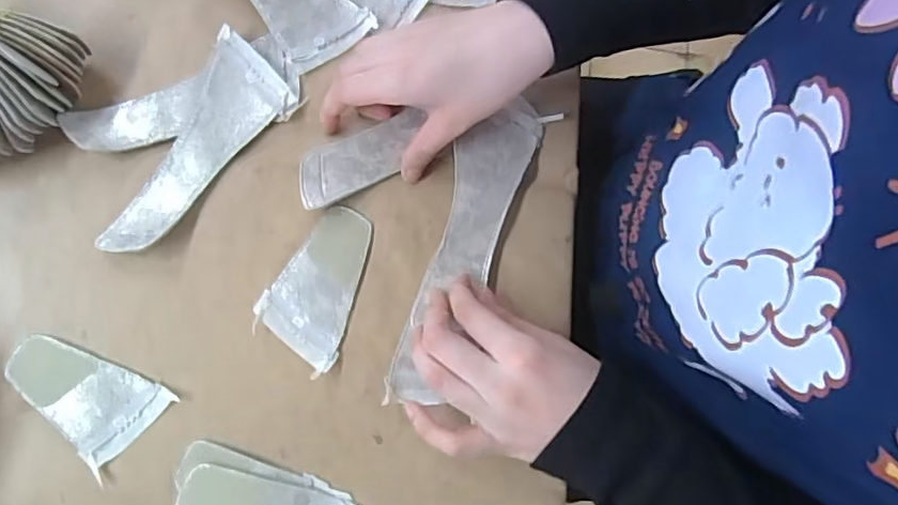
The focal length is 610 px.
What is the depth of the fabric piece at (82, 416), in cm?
37.8
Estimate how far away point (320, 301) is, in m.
0.385
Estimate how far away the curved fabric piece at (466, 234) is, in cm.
39.0
